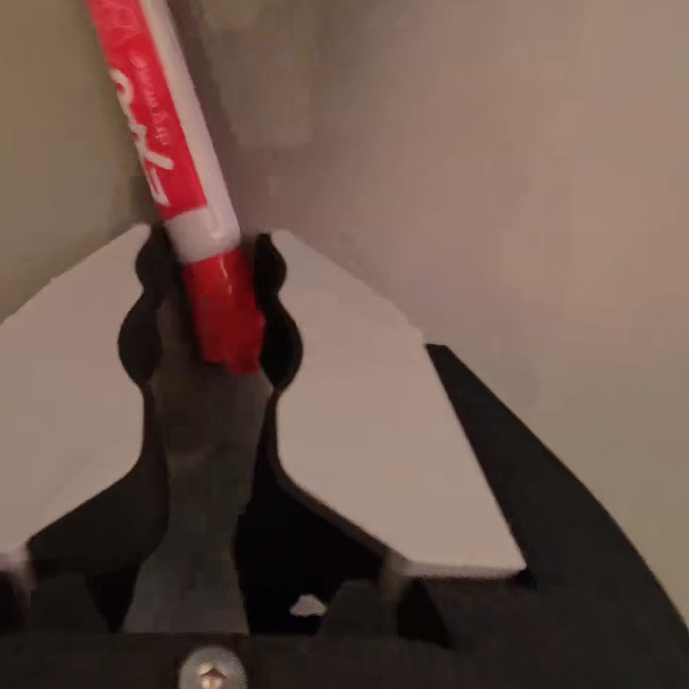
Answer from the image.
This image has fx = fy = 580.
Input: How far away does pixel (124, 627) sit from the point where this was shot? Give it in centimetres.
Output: 14.3 cm
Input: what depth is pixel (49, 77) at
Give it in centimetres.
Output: 12.4 cm
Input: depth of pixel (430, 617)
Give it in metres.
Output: 0.069 m
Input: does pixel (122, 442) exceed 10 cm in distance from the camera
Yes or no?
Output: No
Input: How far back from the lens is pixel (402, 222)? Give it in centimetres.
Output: 15.5 cm
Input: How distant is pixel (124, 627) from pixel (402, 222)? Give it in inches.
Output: 4.9 in
